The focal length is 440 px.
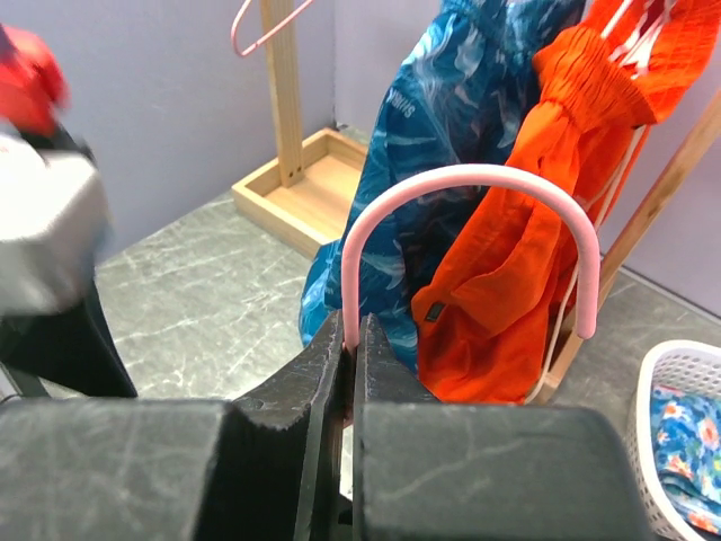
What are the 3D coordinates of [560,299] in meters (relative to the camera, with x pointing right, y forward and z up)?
(0.234, 0.538, -0.038)

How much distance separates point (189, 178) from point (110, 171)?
0.437ft

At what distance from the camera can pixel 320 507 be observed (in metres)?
0.070

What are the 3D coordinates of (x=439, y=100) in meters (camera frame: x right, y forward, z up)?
(0.050, 0.311, 0.118)

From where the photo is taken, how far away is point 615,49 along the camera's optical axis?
43.3cm

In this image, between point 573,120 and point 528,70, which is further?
point 528,70

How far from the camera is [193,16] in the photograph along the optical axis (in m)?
0.618

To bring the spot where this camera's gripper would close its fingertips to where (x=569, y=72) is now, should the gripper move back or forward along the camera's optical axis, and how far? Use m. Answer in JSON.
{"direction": "forward", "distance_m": 0.124}

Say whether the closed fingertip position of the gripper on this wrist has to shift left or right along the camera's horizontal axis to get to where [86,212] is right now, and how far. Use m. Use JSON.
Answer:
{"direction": "left", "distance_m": 0.072}

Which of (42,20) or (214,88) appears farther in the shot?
(214,88)

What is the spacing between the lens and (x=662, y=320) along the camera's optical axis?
65.4 centimetres

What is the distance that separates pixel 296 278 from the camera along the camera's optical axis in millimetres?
672

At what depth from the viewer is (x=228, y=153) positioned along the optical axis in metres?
0.793

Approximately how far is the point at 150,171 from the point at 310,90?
13.91 inches

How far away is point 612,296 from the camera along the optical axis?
678mm

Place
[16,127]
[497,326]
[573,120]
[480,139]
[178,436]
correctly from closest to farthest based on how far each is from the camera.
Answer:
1. [178,436]
2. [16,127]
3. [573,120]
4. [480,139]
5. [497,326]

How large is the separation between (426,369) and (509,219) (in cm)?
31.5

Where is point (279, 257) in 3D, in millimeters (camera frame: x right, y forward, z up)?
(-141, 699, 17)

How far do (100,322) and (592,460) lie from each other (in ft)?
0.814

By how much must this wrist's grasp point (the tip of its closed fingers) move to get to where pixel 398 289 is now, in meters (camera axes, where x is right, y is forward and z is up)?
(0.033, 0.276, -0.002)

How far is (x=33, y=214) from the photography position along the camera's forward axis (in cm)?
10.4

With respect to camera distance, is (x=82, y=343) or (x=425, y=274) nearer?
(x=82, y=343)

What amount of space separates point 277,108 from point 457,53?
1.448 ft

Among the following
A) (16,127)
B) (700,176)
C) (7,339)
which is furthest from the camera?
(700,176)

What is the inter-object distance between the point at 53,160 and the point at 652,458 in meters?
0.526

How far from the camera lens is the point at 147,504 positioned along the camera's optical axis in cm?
2.9

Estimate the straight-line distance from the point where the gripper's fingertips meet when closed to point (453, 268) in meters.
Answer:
0.218
